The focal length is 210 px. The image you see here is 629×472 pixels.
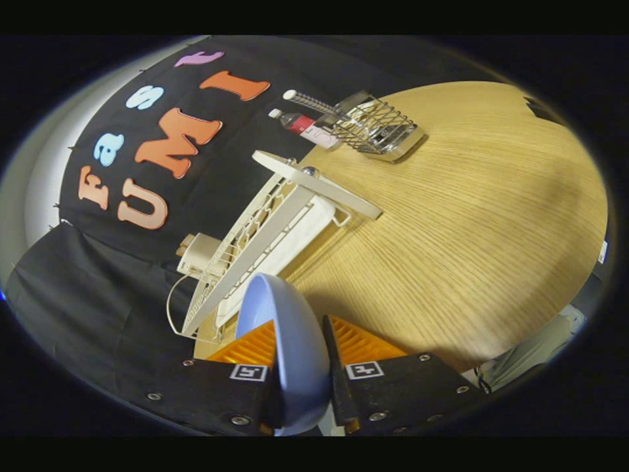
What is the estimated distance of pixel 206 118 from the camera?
625mm

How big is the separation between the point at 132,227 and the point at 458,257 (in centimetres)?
121.6

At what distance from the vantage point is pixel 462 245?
0.392 ft

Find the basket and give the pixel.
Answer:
(379, 128)

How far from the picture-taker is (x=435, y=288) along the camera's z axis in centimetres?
12.2

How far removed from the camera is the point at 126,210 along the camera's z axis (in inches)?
29.17

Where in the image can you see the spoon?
(310, 102)

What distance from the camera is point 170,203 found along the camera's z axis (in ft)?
2.589

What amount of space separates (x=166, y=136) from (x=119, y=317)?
3.198ft

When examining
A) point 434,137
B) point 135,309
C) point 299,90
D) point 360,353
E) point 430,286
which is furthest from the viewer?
point 135,309

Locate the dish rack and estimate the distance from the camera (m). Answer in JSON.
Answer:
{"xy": [263, 242], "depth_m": 0.188}

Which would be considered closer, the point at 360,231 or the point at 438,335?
the point at 438,335

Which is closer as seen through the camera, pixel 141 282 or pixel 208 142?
pixel 208 142

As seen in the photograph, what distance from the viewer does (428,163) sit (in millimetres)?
178

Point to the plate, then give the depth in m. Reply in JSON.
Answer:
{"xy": [289, 341], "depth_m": 0.084}

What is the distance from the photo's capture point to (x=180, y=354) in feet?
2.401

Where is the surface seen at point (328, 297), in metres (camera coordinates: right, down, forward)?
(0.015, 0.069, 0.203)

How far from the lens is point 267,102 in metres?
0.642

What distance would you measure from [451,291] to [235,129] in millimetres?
850

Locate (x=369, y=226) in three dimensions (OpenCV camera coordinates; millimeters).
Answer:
(55, -11, 210)

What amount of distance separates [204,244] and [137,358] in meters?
0.725
